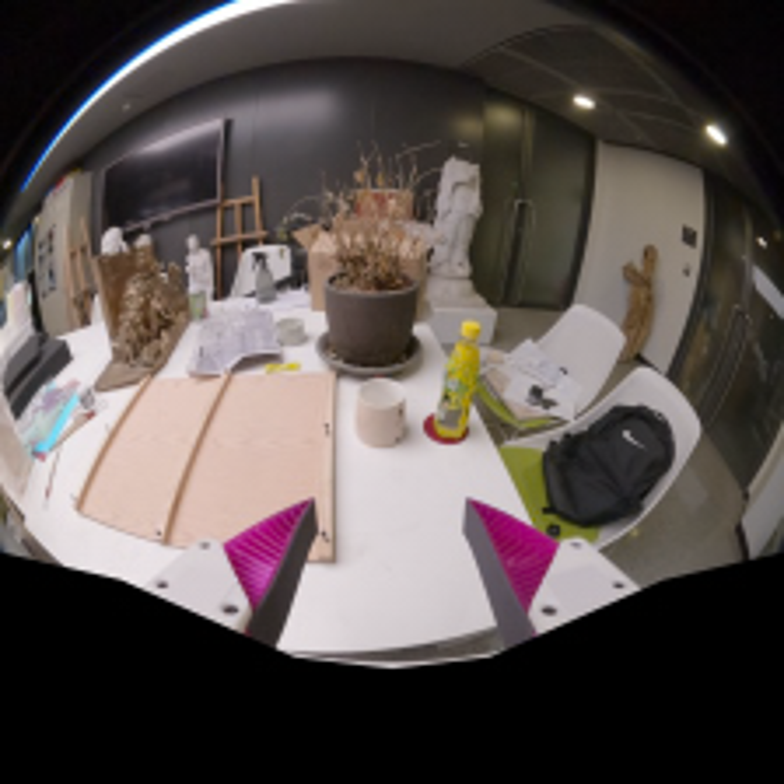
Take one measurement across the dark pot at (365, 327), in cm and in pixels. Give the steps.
Actual size ≈ 20.5 cm
Opposite edges: (325, 321), (412, 324)
Size in the image = √((412 − 325)² + (324 − 321)²) = 87 px
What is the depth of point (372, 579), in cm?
35.5
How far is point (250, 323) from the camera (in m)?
0.920
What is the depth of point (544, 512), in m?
0.772
